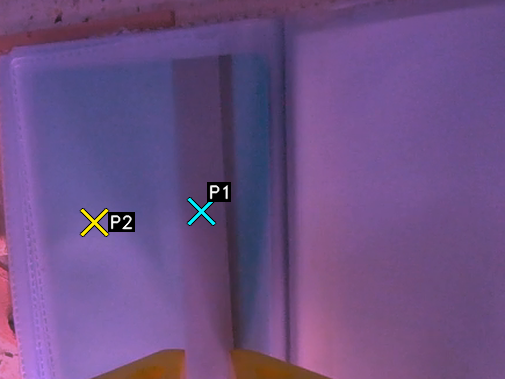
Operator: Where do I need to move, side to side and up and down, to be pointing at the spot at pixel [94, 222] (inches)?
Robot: Left: 1.0 inches, then up: 0.9 inches.
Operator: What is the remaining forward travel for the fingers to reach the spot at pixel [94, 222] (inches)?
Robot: 0.9 inches.
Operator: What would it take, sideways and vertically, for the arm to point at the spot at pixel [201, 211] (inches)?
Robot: Left: 0.0 inches, then up: 1.2 inches.
